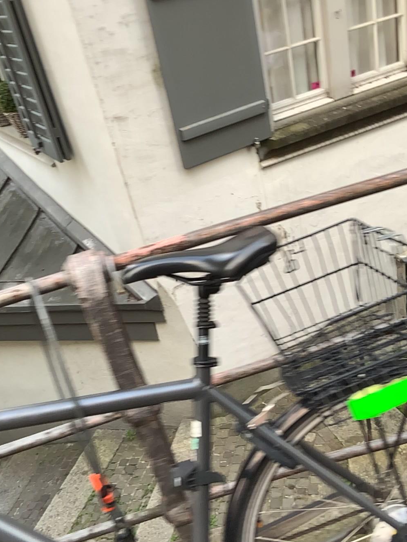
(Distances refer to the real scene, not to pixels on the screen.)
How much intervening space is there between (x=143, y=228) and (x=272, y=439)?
3221mm

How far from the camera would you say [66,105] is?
427 cm

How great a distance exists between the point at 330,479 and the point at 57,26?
3352 millimetres

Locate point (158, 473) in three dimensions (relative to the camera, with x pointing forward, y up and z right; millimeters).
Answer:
(1368, -426, -94)

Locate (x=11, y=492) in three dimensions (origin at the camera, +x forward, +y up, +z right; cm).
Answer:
(481, -162, -141)

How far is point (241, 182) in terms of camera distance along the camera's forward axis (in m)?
4.27

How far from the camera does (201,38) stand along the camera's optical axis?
3.81 meters

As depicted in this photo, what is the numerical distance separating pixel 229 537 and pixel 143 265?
0.59 metres

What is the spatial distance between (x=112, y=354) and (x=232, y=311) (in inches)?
134

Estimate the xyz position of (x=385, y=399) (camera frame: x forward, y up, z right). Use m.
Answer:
(1.03, -0.21, 0.29)

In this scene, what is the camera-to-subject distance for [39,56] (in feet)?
14.3

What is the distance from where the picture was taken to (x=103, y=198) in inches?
175

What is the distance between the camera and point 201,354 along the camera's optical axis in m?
1.30

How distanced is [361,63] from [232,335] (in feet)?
7.18

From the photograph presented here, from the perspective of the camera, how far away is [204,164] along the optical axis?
4112mm

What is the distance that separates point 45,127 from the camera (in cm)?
469

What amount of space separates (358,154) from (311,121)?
0.43 m

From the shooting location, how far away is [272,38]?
4364 millimetres
